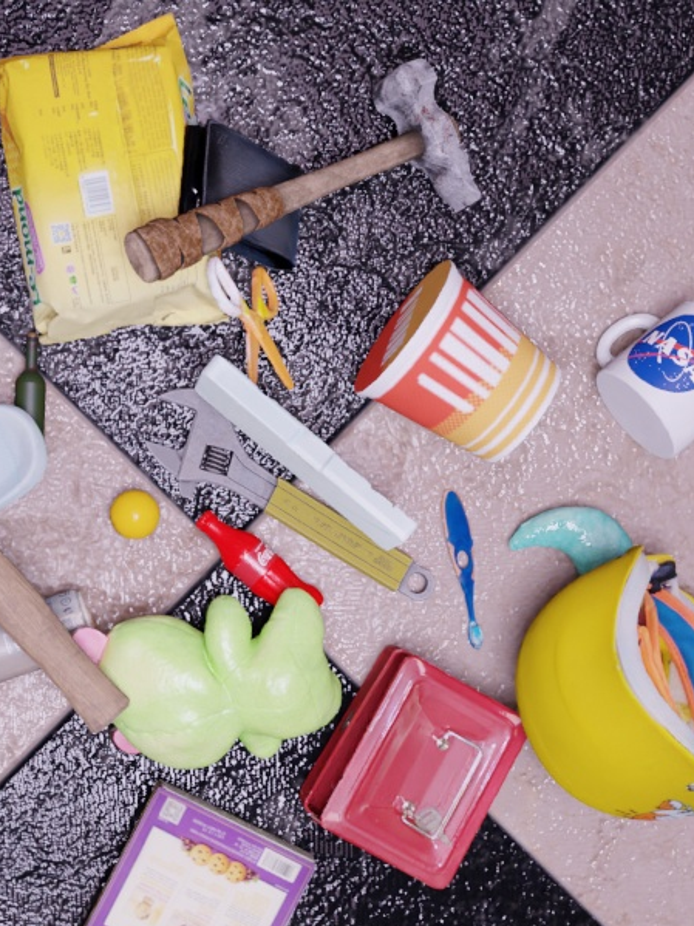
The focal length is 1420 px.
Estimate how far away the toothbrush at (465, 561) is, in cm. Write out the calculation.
Edge pixels: (449, 491), (481, 646)
True span parallel to the image plane: about 13.0 cm
Span in the image = sqrt((481 - 449)^2 + (646 - 491)^2) = 158 px
Distance from the camera = focal length * true span / span in the image = 1420 * 13.0 / 158 = 116.8 cm
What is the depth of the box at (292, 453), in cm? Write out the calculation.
Edge pixels: (202, 369), (404, 541)
True span parallel to the image plane: about 20.5 cm
Span in the image = sqrt((404 - 202)^2 + (541 - 369)^2) = 265 px
Distance from the camera = focal length * true span / span in the image = 1420 * 20.5 / 265 = 109.8 cm
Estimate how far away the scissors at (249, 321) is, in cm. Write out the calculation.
Edge pixels: (211, 258), (292, 388)
True span parallel to the image plane: about 12.1 cm
Span in the image = sqrt((292 - 211)^2 + (388 - 258)^2) = 153 px
Distance from the camera = focal length * true span / span in the image = 1420 * 12.1 / 153 = 112.3 cm
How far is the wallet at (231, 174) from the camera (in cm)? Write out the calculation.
Edge pixels: (188, 126), (293, 267)
True span parallel to the image plane: about 13.8 cm
Span in the image = sqrt((293 - 188)^2 + (267 - 126)^2) = 176 px
Distance from the camera = focal length * true span / span in the image = 1420 * 13.8 / 176 = 111.3 cm
